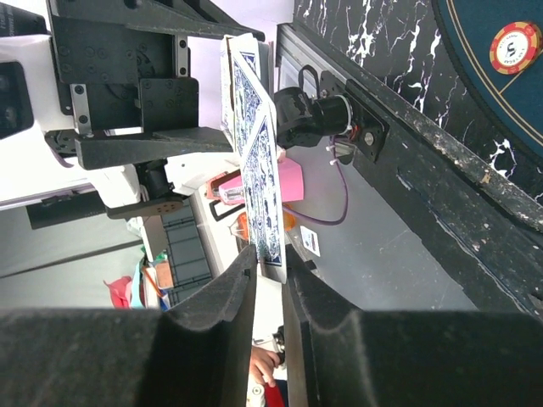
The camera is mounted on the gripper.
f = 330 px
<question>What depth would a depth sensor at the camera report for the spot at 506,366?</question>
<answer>1.2 inches</answer>
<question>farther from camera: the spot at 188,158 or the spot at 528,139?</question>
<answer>The spot at 188,158</answer>
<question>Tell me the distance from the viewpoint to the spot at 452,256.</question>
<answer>16.4 inches</answer>
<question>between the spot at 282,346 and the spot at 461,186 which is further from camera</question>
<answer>The spot at 282,346</answer>
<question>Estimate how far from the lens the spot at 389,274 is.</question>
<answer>22.2 inches</answer>
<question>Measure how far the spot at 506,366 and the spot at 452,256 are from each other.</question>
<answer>17.4 inches</answer>
